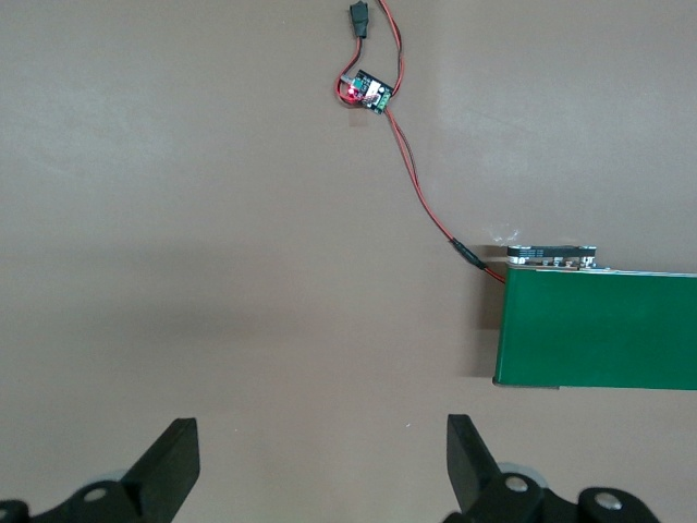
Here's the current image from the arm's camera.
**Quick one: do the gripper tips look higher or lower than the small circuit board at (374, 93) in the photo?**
Lower.

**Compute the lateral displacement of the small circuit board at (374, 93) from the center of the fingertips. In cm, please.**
3.7 cm to the right.

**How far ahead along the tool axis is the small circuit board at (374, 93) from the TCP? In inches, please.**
14.8 in.

